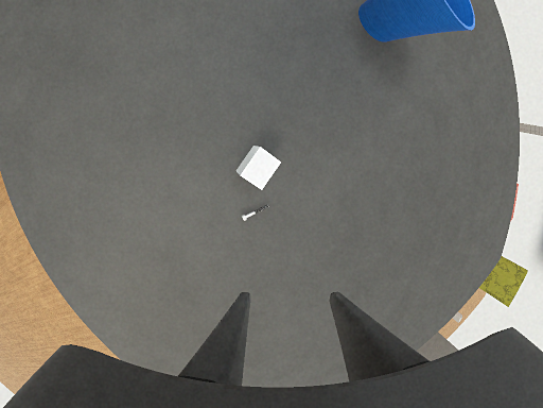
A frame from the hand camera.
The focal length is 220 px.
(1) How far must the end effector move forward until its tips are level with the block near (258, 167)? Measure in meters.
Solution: 0.074 meters.
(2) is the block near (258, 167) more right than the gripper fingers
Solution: No.
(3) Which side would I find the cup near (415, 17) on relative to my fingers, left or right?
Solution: Right.
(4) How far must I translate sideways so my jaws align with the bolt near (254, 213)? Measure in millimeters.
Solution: 24 millimeters to the left.
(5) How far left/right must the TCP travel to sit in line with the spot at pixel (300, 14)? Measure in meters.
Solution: 0.017 meters to the right.
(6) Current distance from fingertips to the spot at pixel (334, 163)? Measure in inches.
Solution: 5.7 inches.
